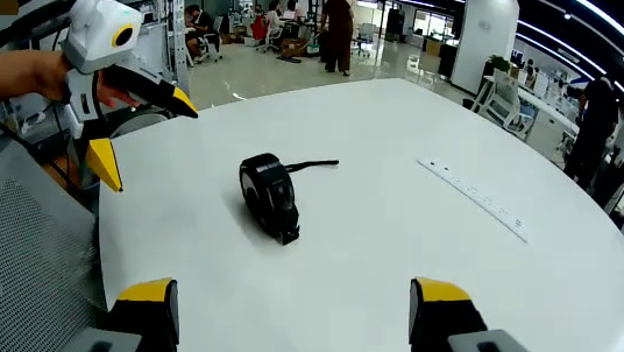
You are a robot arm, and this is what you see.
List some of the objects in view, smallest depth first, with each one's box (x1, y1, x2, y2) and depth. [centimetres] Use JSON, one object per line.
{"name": "black tape measure", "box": [239, 153, 339, 245], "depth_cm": 27.2}
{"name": "white ruler", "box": [418, 159, 527, 242], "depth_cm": 35.7}
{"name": "white office chair", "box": [198, 16, 224, 62], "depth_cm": 392.5}
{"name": "cardboard box", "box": [281, 38, 306, 57], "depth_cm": 456.6}
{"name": "white office chair", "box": [255, 26, 283, 52], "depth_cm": 486.5}
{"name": "white office chair", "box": [356, 23, 375, 57], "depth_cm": 504.9}

